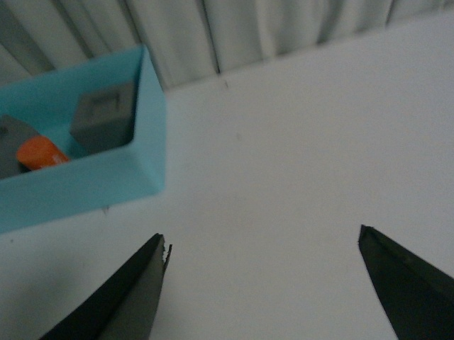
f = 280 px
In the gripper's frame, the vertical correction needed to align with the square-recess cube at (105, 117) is 5.8 cm down.
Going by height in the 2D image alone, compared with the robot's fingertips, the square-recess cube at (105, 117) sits higher.
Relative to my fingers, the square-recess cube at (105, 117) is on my left.
